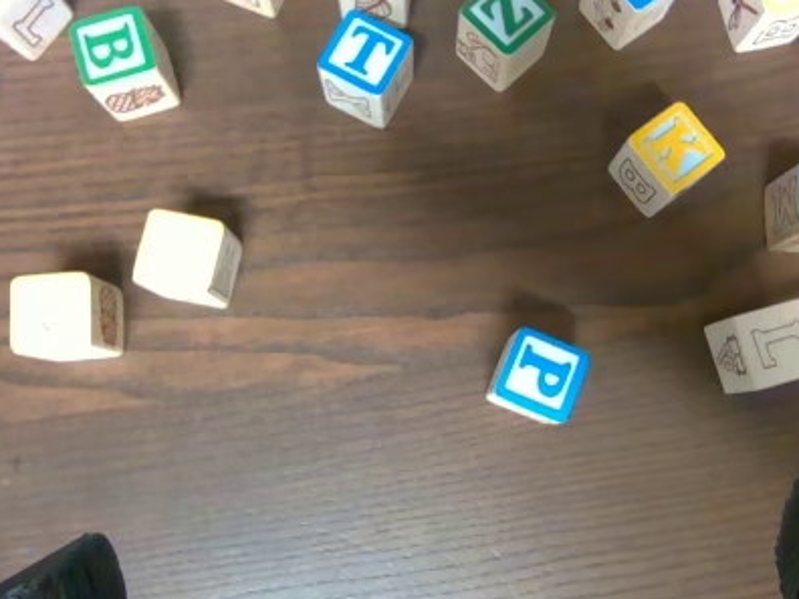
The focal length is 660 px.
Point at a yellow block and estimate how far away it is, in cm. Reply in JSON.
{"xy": [676, 146], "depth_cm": 26.7}
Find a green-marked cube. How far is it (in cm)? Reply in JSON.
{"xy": [120, 53], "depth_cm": 26.2}
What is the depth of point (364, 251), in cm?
28.6
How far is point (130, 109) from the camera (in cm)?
28.3
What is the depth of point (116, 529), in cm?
26.6
